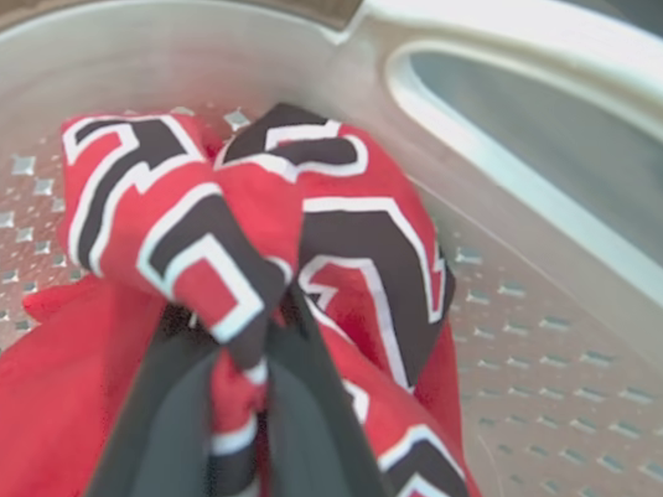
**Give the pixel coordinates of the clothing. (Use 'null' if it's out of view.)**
(350, 265)

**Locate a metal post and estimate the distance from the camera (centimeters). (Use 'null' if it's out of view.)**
null

